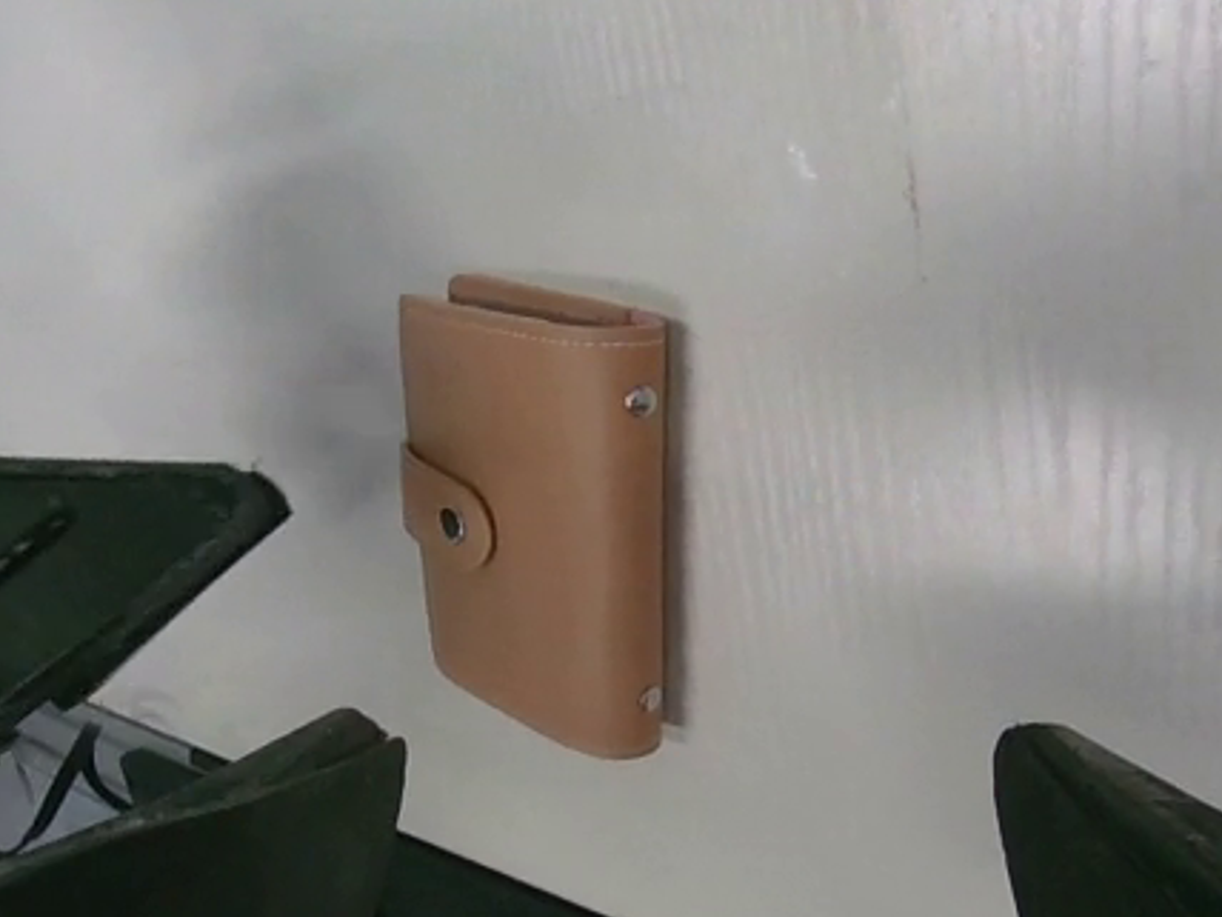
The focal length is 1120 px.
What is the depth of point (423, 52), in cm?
25.2
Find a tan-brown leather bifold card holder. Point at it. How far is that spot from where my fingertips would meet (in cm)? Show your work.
Where the fingertips would meet: at (699, 750), depth ≈ 14.9 cm
Tan-brown leather bifold card holder: at (532, 387), depth ≈ 23.9 cm
Ahead = object depth - fingertip depth = 23.9 - 14.9 = 9.0 cm
Right of the fingertips ≈ -3.7 cm
Down from the fingertips ≈ -6.7 cm
Straight-line distance = √(ahead² + right² + down²) = √(9.0² + (-3.7)² + (-6.7)²) = 11.8 cm
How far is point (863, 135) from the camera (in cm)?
19.5
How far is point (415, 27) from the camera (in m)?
0.252
